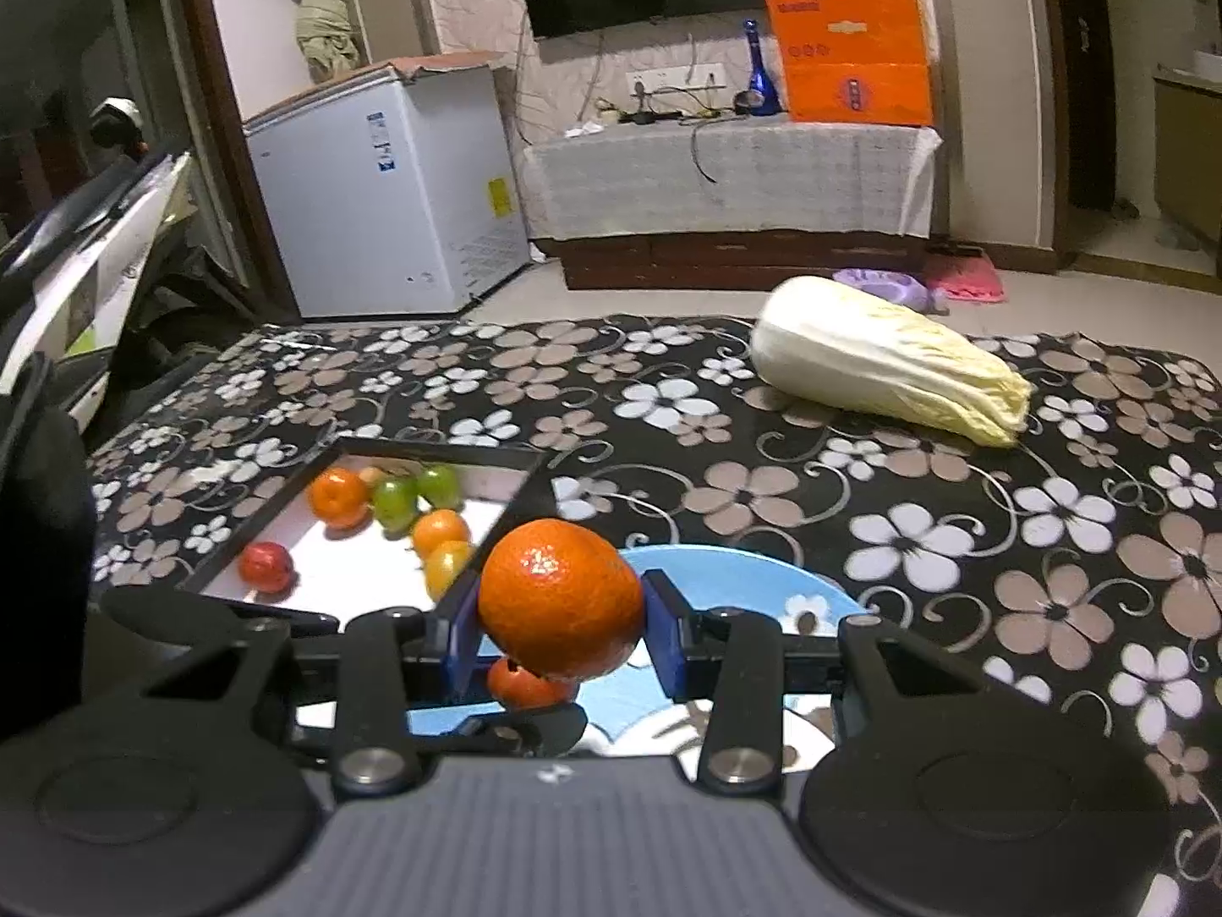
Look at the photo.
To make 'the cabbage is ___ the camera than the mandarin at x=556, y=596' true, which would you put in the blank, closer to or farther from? Farther from.
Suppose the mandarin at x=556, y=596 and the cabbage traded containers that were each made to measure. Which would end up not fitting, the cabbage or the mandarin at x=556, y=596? The cabbage.
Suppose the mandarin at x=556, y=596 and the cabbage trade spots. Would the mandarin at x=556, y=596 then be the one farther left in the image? No.
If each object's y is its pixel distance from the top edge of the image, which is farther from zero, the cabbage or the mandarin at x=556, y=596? The mandarin.
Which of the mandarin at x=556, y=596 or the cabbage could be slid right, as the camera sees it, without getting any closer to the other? The cabbage.
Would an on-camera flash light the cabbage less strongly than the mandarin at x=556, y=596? Yes.
